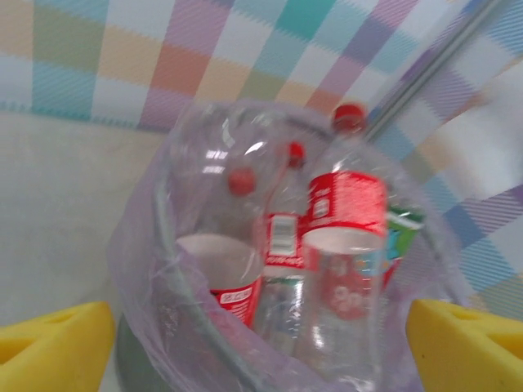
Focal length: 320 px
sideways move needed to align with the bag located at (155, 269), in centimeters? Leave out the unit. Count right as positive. -4.9
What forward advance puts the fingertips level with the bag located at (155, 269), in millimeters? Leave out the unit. 55
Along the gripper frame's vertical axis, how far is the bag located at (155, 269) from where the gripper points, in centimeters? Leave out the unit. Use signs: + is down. 2.7
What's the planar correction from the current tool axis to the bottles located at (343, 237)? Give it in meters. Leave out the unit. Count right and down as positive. [0.062, 0.056]
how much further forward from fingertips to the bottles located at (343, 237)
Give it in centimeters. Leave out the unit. 12.8
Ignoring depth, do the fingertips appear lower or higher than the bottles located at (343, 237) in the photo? lower
